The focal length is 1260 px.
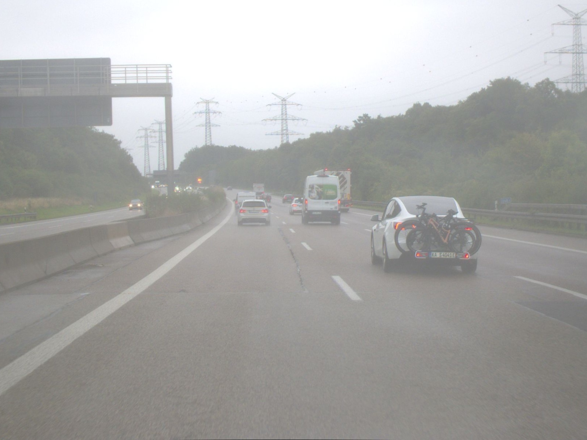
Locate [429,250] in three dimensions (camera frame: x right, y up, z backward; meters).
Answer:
(2.60, -0.59, -24.04)

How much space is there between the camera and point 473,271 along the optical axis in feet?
76.3

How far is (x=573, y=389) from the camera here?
10122 mm

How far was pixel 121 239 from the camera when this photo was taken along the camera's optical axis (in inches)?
1462

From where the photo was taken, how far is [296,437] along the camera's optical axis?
26.6 ft

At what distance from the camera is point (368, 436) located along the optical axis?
817 centimetres

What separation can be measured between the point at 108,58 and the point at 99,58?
423 millimetres

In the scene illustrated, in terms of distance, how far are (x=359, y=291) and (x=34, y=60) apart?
4762cm

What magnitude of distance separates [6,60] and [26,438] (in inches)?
2343

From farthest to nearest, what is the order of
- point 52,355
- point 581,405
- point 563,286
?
point 563,286
point 52,355
point 581,405

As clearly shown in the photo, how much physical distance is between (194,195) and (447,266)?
37502 millimetres

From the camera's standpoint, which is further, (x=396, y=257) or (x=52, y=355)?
(x=396, y=257)

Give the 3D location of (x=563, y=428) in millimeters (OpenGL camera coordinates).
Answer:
(1805, -1387, -8444)

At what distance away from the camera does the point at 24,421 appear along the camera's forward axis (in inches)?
340

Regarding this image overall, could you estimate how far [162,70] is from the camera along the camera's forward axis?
6419 cm

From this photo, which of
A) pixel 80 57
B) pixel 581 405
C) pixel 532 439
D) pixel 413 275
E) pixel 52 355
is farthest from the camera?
pixel 80 57

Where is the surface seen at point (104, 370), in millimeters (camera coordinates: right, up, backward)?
(-1710, -1353, -11317)

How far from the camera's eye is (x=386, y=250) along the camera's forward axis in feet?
78.0

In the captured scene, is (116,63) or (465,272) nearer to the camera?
(465,272)

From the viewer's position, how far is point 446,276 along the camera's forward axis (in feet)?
76.7

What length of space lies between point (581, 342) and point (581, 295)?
273 inches

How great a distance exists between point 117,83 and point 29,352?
53559 mm

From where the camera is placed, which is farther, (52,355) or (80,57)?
(80,57)
